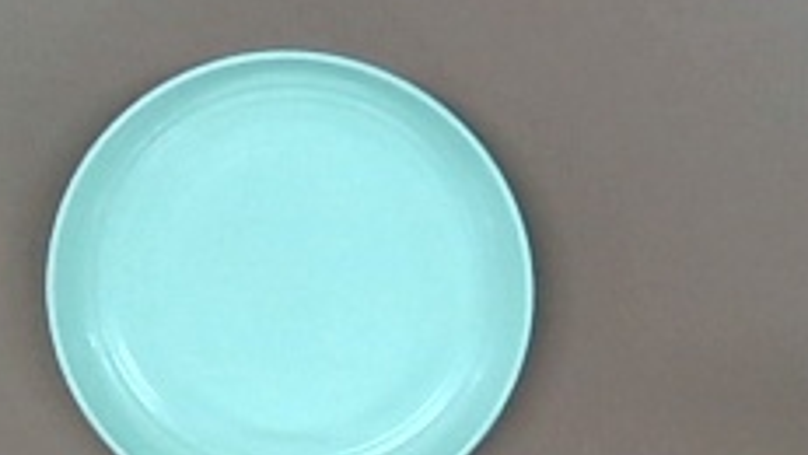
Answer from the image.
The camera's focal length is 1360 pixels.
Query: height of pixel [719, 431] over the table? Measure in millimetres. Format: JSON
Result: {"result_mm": 0}
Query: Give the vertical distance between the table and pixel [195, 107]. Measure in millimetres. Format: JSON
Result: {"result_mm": 16}
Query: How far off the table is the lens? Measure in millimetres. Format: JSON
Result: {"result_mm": 568}
